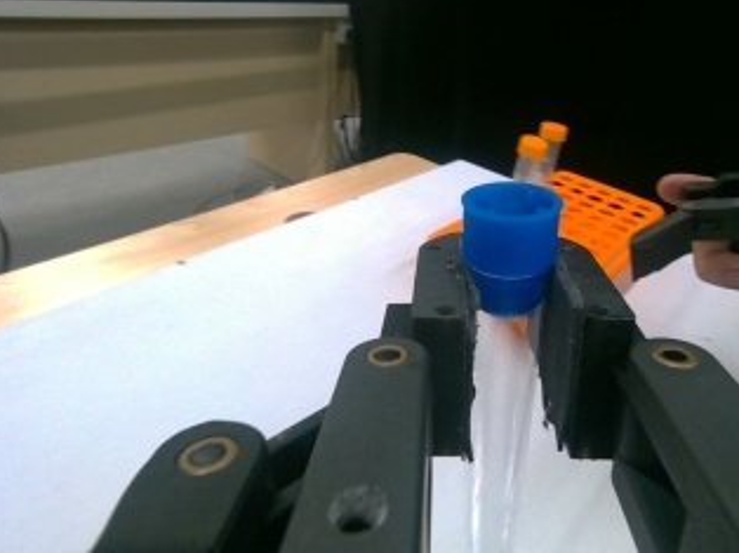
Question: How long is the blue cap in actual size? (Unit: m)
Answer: I'd guess 0.027 m.

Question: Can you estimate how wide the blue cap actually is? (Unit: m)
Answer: 0.017 m wide.

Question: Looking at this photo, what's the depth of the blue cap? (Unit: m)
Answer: I'd say 0.092 m.

